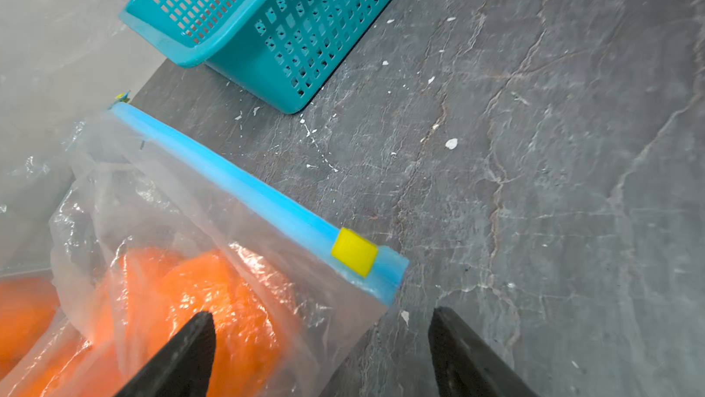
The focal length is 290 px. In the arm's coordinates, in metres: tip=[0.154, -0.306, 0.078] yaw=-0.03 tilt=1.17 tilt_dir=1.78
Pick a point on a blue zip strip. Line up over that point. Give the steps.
Blue zip strip: pixel (307, 229)
Spot straight below the gripper: (392, 353)
Gap right in the image ≈ -0.002 m
Gap up in the image ≈ 0.030 m
Image right, in the arm's axes = (cos(yaw), sin(yaw)) = (cos(-0.03), sin(-0.03)) = (1.000, -0.030)
Image up, in the arm's axes = (-sin(yaw), cos(yaw)) = (0.030, 1.000)
Move = gap right × image right + gap up × image up = -0.002 × (1.000, -0.030) + 0.030 × (0.030, 1.000) = (-0.001, 0.030) m
Target = tip + move = (0.154, -0.306) + (-0.001, 0.030) = (0.153, -0.276) m
Length of the move = √((-0.001)² + 0.030²) = 0.030 m
Lined up before moving (within 0.02 m)? 0.030 ≥ 0.02, so no
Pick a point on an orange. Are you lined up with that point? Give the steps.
Orange: pixel (11, 313)
Spot straight below the gripper: (392, 353)
Gap right in the image ≈ -0.321 m
Gap up in the image ≈ 0.038 m
Image right, in the arm's axes = (cos(yaw), sin(yaw)) = (cos(-0.03), sin(-0.03)) = (1.000, -0.030)
Image up, in the arm's axes = (-sin(yaw), cos(yaw)) = (0.030, 1.000)
Move = gap right × image right + gap up × image up = -0.321 × (1.000, -0.030) + 0.038 × (0.030, 1.000) = (-0.320, 0.048) m
Target = tip + move = (0.154, -0.306) + (-0.320, 0.048) = (-0.166, -0.258) m
Length of the move = √((-0.320)² + 0.048²) = 0.324 m
Lined up (within 0.02 m)? 0.324 ≥ 0.02, so no
